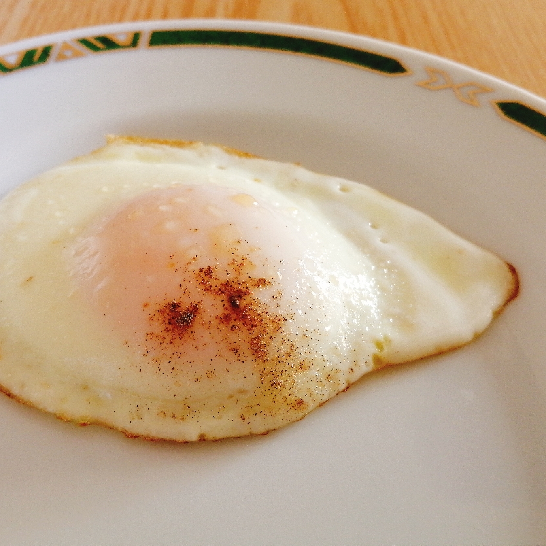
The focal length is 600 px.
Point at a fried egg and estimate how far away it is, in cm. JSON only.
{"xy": [209, 290], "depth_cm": 12.6}
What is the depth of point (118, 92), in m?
0.182
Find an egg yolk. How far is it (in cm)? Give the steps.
Location: (194, 280)
Edge pixels: (74, 253), (289, 303)
Apparent size = √((289 − 74)² + (303 − 253)²) = 221 px
True size ≈ 4.7 cm
Depth = focal length × true size / apparent size = 600 × 4.7 / 221 = 12.8 cm
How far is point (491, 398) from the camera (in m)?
0.127
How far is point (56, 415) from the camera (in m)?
0.126
